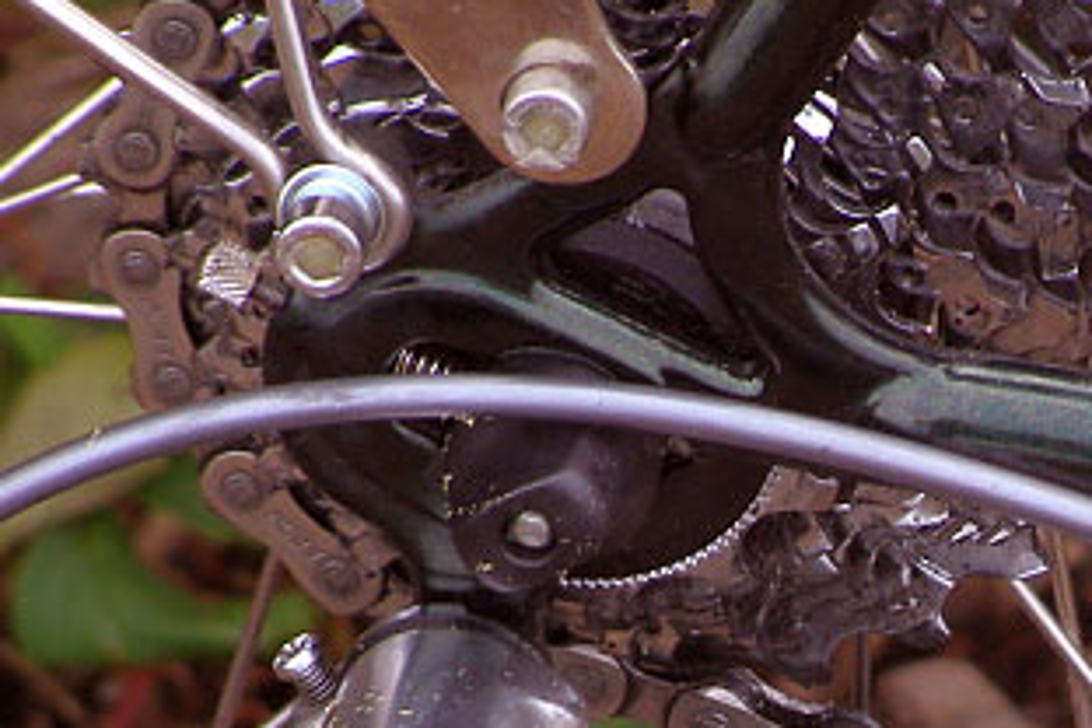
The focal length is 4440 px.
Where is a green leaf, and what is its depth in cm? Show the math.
Pixel: (120, 603)
Endpoints: (12, 589), (295, 631)
Size in pixels = √((295 − 12)² + (631 − 589)²) = 286 px
True size ≈ 3.8 cm
Distance from the camera = focal length × true size ÷ size in pixels = 4440 × 3.8 ÷ 286 = 59.0 cm
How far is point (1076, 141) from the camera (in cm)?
43.9
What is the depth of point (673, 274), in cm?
41.6
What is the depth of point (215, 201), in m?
0.425
